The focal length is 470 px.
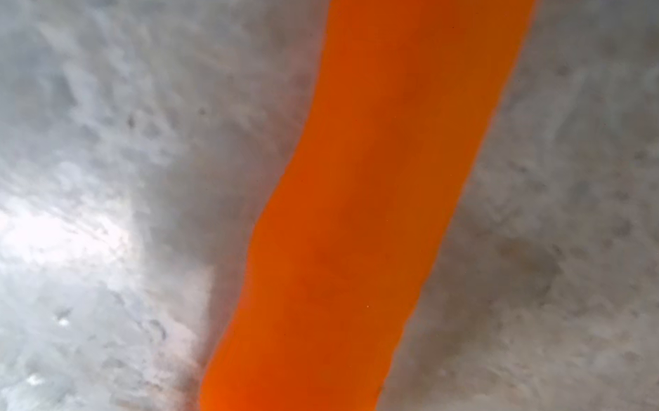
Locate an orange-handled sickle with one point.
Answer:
[381,175]

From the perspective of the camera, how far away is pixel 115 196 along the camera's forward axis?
6.0 cm

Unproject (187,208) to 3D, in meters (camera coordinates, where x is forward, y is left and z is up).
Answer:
(0.063, 0.019, 0.000)

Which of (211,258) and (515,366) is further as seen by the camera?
(515,366)

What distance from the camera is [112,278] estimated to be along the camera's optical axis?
66 mm

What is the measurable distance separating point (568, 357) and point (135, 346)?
74 millimetres

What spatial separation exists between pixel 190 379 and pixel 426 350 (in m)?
0.041

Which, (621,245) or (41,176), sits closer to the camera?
(41,176)

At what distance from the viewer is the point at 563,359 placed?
8.9 centimetres

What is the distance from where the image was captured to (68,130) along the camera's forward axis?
5.4cm

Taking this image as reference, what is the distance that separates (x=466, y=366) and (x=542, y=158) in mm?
37

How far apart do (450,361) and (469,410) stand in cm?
1.5

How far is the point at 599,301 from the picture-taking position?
8.2cm

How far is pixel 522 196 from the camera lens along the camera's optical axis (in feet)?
0.230

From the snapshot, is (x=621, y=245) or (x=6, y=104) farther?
(x=621, y=245)

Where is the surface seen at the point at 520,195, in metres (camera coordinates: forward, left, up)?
(0.070, -0.024, 0.001)

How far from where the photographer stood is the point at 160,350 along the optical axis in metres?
0.075

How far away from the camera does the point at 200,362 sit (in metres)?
0.078
